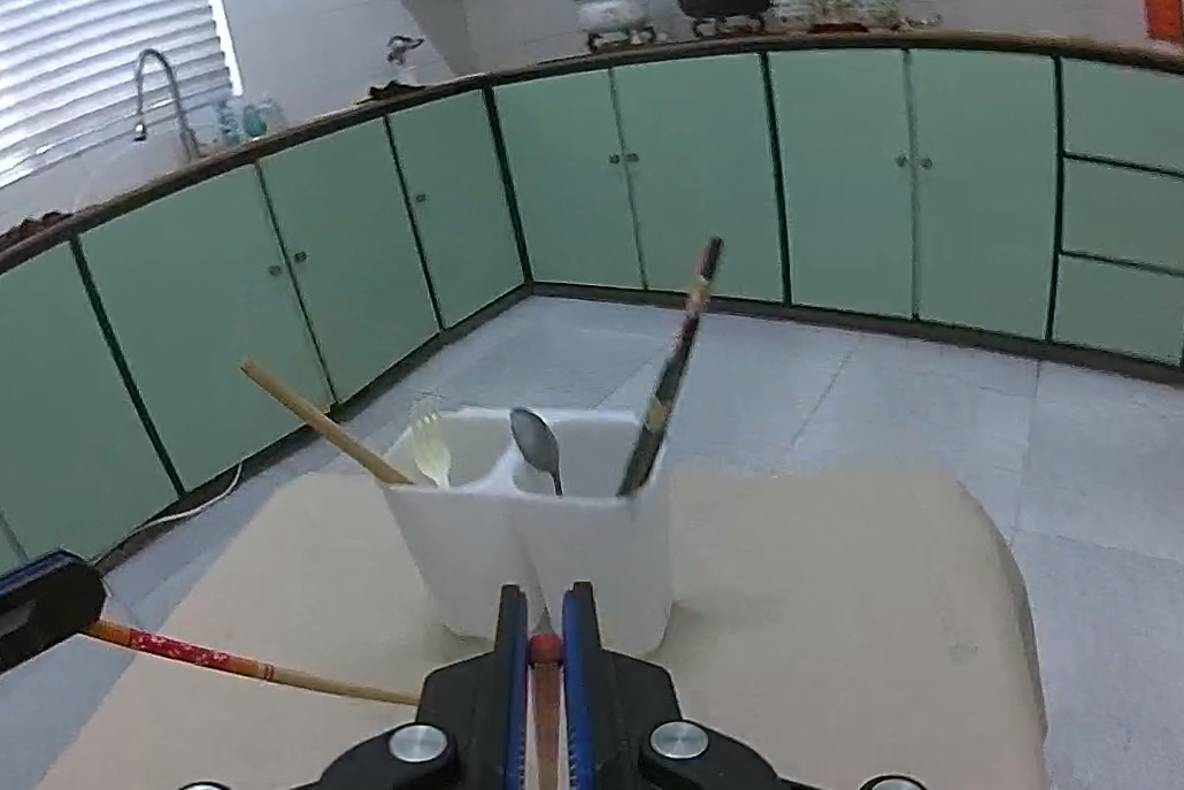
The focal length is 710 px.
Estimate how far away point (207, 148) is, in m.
1.920
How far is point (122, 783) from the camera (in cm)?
34.5
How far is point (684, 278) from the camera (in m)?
2.059
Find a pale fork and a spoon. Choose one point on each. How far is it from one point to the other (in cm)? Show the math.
Pale fork: pixel (433, 445), depth ≈ 40.9 cm
Spoon: pixel (539, 445), depth ≈ 36.7 cm
Difference across the image ≈ 6.2 cm
Depth difference = 40.9 - 36.7 = 4.2 cm
Straight-line distance = √(difference across the image² + depth difference²) = √(6.2² + 4.2²) = 7.5 cm
